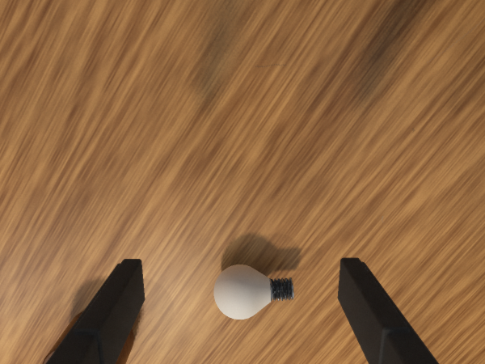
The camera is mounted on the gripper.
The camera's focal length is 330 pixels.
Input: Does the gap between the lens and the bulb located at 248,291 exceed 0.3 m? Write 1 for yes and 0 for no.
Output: 0
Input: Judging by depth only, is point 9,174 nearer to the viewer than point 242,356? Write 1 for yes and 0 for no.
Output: 1
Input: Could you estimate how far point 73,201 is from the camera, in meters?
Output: 0.203 m
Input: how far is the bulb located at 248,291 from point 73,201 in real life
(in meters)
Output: 0.119 m
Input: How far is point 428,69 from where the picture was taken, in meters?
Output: 0.186 m
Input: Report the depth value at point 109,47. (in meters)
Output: 0.180 m
